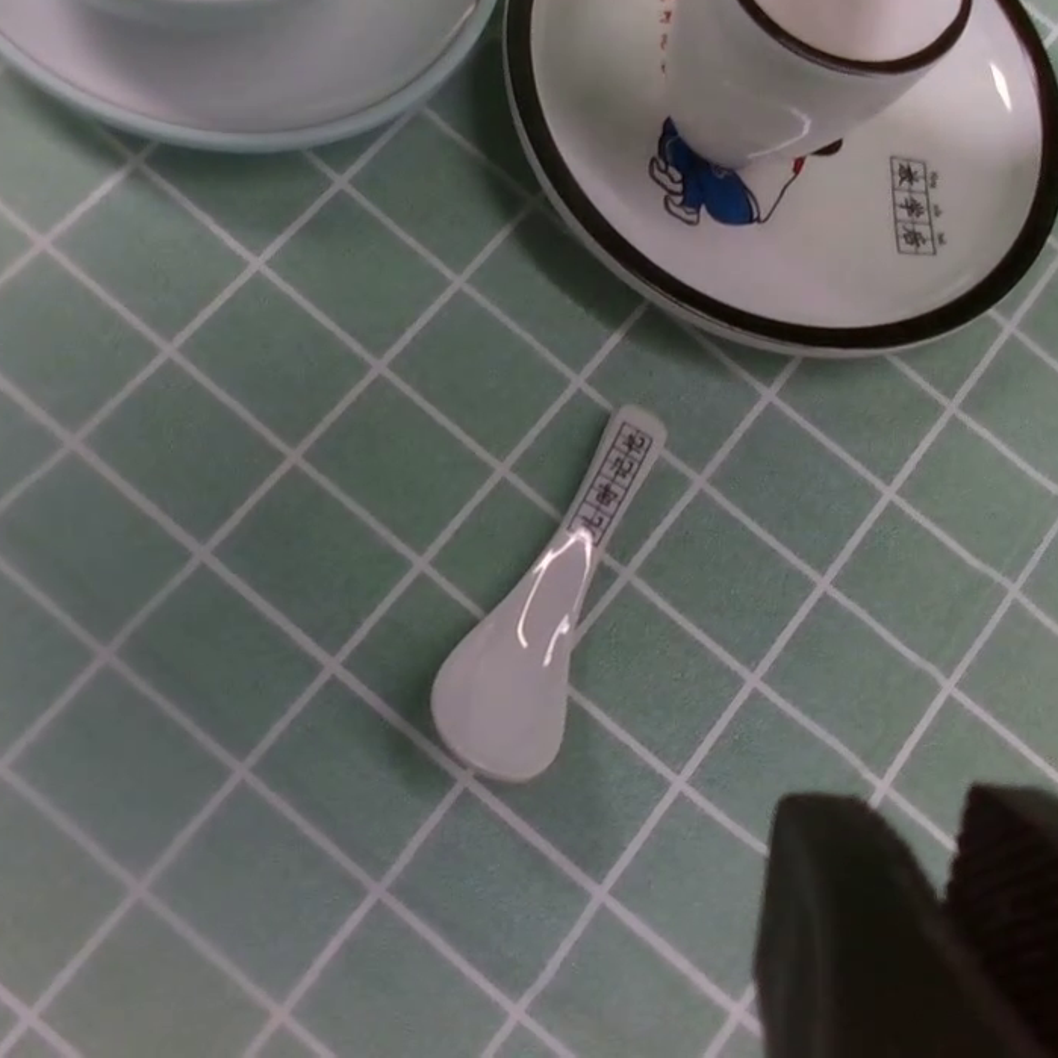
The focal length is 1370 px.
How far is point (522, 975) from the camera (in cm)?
36.4
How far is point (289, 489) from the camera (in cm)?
39.2
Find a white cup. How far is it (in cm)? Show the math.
Position in the image: (804, 46)
Edge pixels: (666, 68), (928, 68)
Apparent span = 928 - 666 = 262 px
Real span ≈ 7.8 cm
Distance = focal length * real span / apparent span = 1370 * 7.8 / 262 = 40.8 cm
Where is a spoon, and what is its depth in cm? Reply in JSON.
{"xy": [507, 666], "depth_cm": 37.5}
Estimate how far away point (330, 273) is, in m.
0.415
